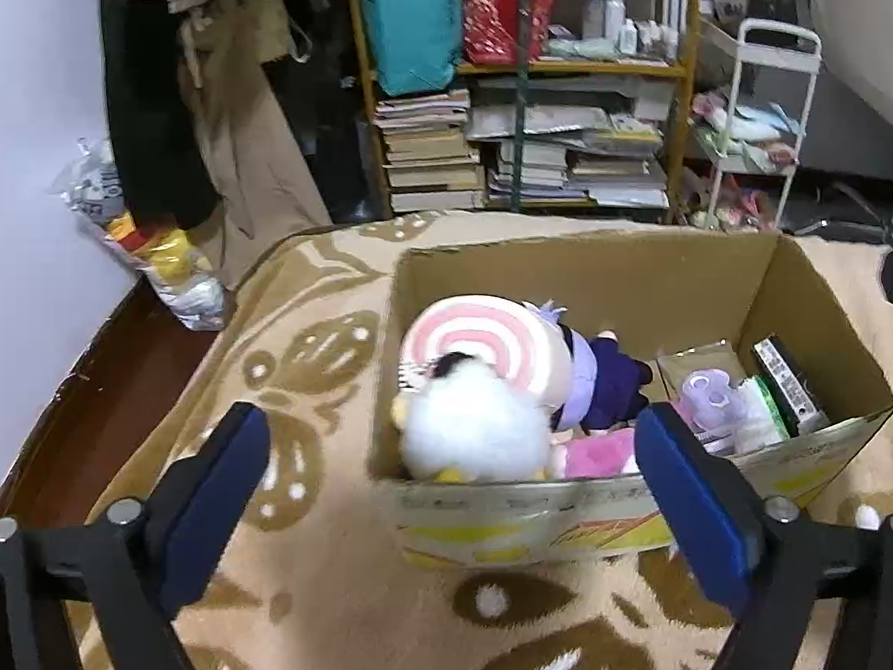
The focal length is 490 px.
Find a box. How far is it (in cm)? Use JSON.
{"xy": [673, 290], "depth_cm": 28.7}
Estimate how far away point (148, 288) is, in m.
1.07
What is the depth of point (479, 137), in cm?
101.6
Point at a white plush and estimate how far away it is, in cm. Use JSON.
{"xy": [475, 426], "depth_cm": 17.4}
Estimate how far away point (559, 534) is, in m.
0.19
